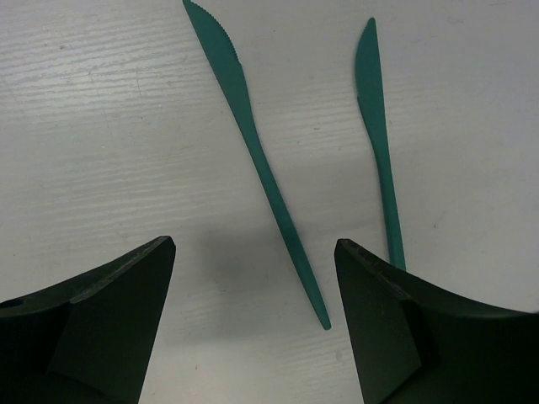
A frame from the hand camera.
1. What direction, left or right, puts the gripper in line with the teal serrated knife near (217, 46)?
Left.
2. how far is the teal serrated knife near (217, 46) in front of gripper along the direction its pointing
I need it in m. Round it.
Roughly 0.08 m.
